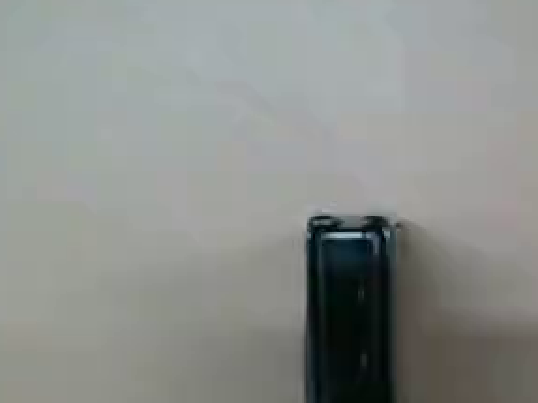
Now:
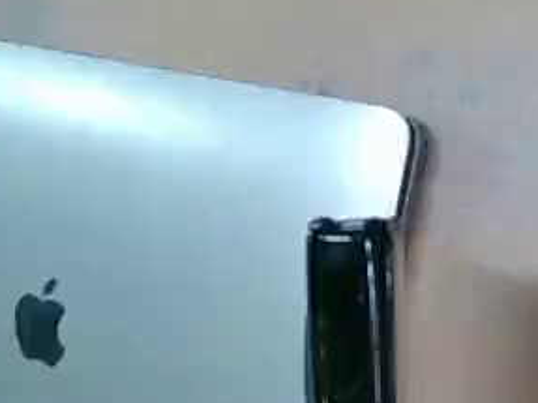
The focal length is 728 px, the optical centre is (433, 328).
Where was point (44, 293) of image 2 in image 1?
out of view
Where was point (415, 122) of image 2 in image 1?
out of view
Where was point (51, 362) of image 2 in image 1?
out of view
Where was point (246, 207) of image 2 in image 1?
out of view
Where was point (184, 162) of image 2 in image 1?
out of view
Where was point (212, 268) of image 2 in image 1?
out of view
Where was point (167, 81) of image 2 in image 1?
out of view
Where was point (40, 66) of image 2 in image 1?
out of view
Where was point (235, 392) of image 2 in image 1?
out of view
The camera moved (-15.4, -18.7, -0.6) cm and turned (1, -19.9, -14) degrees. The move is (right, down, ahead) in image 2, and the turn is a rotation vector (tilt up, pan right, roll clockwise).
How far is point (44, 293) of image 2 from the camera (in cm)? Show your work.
Match in image 1: out of view, so can't triangulate
Depth: about 29.8 cm
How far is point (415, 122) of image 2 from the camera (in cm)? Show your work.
Match in image 1: out of view, so can't triangulate
Depth: about 23.5 cm
